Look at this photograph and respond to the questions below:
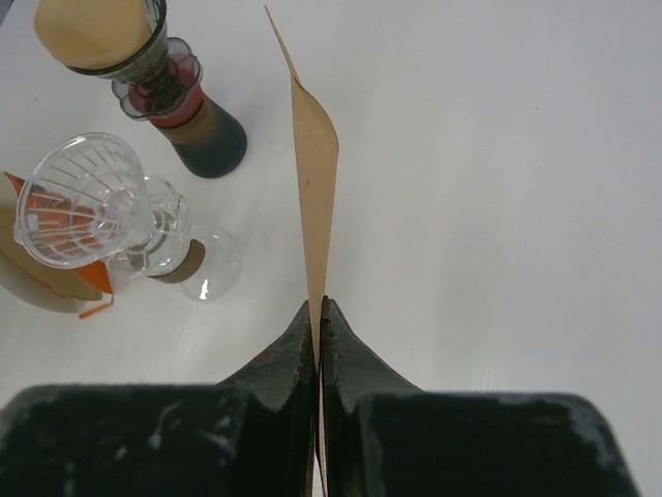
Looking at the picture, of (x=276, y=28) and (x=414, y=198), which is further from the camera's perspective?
(x=276, y=28)

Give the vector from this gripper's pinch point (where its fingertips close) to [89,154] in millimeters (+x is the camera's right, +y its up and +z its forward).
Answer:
(-185, 96, 165)

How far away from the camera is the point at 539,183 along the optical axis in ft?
1.482

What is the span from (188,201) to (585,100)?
19.65 inches

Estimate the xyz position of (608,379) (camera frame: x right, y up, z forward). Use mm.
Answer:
(269, -123, 388)

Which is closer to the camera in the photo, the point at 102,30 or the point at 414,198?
the point at 102,30

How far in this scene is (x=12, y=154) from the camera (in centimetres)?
60.3

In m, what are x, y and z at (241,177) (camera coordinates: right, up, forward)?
(-0.115, 0.095, 0.521)

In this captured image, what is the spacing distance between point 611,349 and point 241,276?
39.9cm

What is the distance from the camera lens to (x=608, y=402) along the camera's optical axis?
38.2 cm

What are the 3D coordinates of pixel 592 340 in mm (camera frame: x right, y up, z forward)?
(260, -88, 399)

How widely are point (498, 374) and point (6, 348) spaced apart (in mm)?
595

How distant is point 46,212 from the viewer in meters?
0.311

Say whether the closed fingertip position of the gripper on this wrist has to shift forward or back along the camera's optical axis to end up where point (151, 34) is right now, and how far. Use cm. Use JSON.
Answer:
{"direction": "forward", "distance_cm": 17.9}

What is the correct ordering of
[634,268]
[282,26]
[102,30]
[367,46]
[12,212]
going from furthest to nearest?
1. [282,26]
2. [367,46]
3. [12,212]
4. [634,268]
5. [102,30]

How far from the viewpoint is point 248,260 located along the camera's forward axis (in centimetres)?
48.7

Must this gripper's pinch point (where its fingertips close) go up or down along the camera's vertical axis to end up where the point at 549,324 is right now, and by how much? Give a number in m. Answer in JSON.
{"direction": "down", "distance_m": 0.054}

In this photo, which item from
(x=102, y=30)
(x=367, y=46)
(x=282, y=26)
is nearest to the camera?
(x=102, y=30)

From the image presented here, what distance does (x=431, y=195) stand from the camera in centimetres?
47.0

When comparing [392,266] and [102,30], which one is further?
[392,266]

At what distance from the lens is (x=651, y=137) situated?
444 millimetres

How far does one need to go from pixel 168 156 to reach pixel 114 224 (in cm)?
23.8

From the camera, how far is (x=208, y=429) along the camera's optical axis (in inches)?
1.23

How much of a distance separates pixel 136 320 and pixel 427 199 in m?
0.380

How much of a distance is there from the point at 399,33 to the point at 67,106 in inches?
19.81

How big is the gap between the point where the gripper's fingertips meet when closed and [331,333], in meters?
0.043

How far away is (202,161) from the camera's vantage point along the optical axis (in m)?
0.494
